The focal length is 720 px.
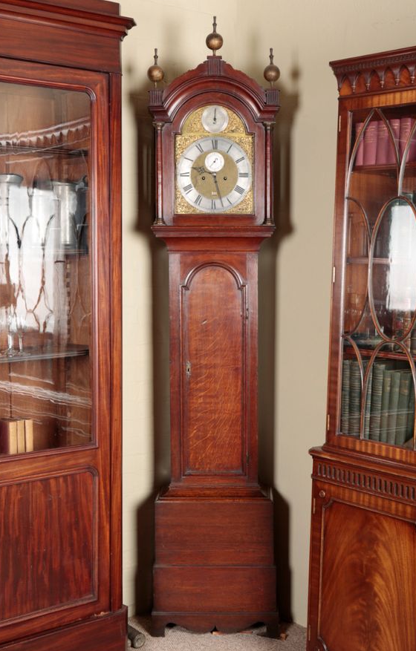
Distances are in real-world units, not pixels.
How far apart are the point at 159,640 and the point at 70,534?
0.68 m

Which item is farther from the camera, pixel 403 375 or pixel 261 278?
pixel 261 278

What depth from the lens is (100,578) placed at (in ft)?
8.29

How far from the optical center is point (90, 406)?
8.10ft

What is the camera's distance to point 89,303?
2.45 meters

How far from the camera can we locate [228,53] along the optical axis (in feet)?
10.2

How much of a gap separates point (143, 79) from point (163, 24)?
0.24m

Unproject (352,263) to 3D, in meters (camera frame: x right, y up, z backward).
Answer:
(0.46, 0.19, -2.28)

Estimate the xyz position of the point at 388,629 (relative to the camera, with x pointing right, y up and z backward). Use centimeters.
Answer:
(55, -93, -220)

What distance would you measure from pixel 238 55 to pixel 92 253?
1.24m

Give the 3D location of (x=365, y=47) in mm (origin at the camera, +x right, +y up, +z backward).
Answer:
(564, 995, -2583)

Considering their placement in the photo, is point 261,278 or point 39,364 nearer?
point 39,364

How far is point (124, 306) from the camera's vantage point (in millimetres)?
2977

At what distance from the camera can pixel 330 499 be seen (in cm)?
235

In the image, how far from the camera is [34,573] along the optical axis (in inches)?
93.8

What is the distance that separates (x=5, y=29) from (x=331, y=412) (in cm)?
156

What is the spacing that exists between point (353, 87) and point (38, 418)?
4.83ft

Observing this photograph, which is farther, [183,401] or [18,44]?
[183,401]

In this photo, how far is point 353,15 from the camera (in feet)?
8.58

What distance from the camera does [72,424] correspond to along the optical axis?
2.48 metres

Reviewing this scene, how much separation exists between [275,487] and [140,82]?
177 centimetres
